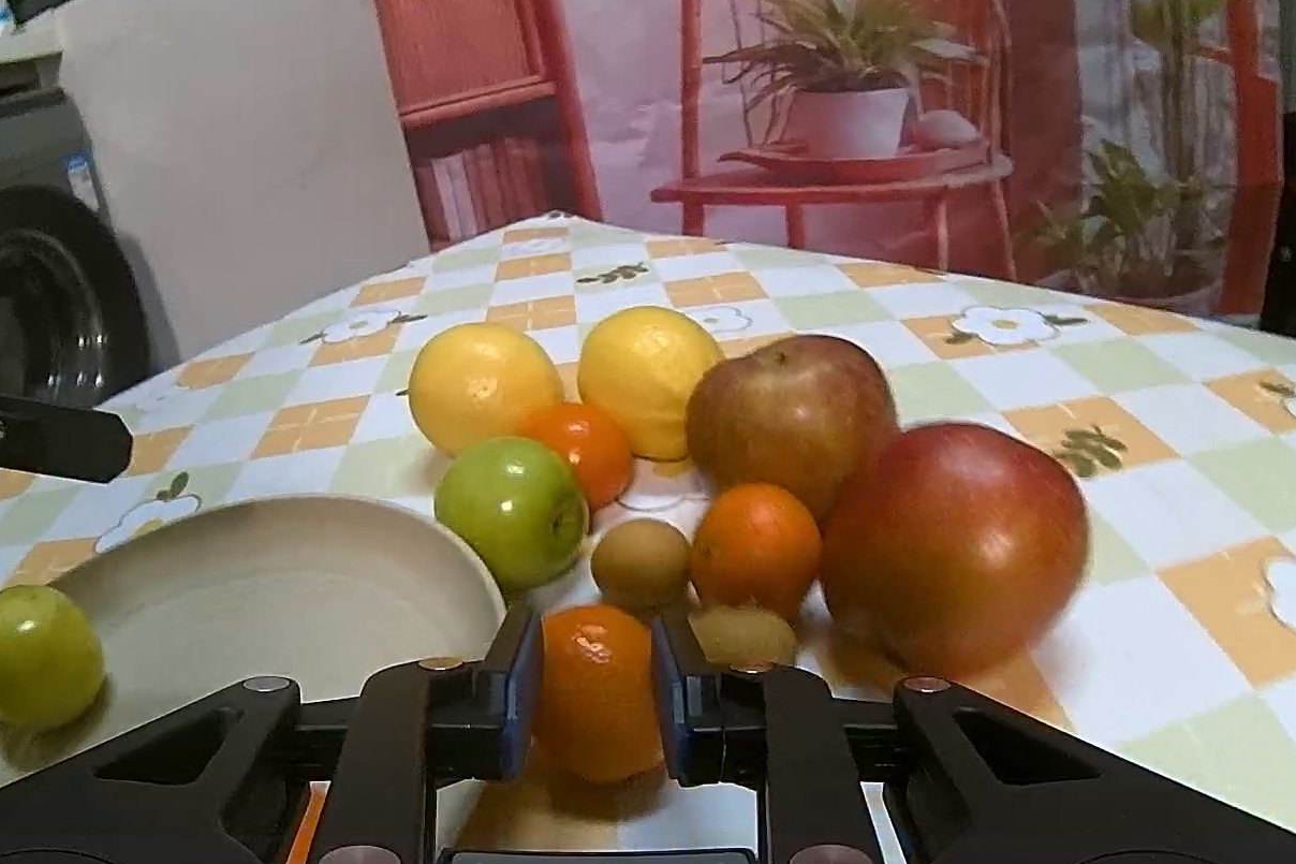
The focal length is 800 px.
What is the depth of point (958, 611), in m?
0.158
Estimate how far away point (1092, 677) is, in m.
0.169
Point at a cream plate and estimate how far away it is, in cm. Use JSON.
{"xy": [279, 584], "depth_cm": 24.9}
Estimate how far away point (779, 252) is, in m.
0.526
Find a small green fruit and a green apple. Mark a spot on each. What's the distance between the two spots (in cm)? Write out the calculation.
Small green fruit: at (35, 654), depth ≈ 18.6 cm
Green apple: at (511, 512), depth ≈ 22.6 cm
Offset in the image plane ≈ 14.6 cm
Depth offset = 22.6 − 18.6 = 4.0 cm
Straight-line distance = √(offset in the image plane² + depth offset²) = √(14.6² + 4.0²) = 15.1 cm
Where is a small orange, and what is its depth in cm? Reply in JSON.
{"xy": [594, 689], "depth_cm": 13.4}
